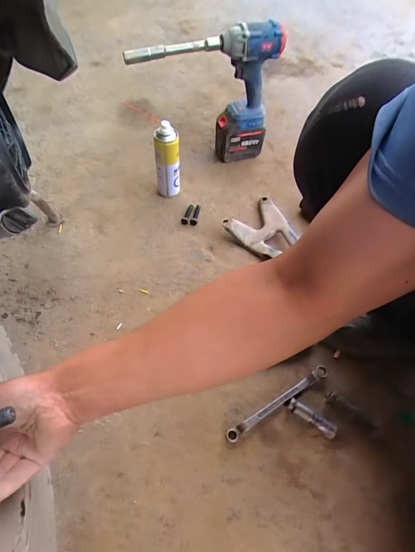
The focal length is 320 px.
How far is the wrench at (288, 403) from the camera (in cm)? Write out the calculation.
Edge pixels: (225, 432), (337, 427)
Physical size across the line of sight ~ 17.5 cm
Size in pixels = sqrt((337 - 225)**2 + (432 - 427)**2) = 112 px
Depth = focal length * physical size / size in pixels = 320 * 17.5 / 112 = 50.0 cm
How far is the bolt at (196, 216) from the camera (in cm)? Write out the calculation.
Edge pixels: (197, 204), (192, 225)
Physical size across the line of sight ~ 4.9 cm
Size in pixels = sqrt((197 - 192)**2 + (225 - 204)**2) = 22 px
Depth = focal length * physical size / size in pixels = 320 * 4.9 / 22 = 71.3 cm
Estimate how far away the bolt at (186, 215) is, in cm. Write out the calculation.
Edge pixels: (190, 204), (183, 224)
Physical size across the line of sight ~ 4.9 cm
Size in pixels = sqrt((190 - 183)**2 + (224 - 204)**2) = 21 px
Depth = focal length * physical size / size in pixels = 320 * 4.9 / 21 = 74.7 cm
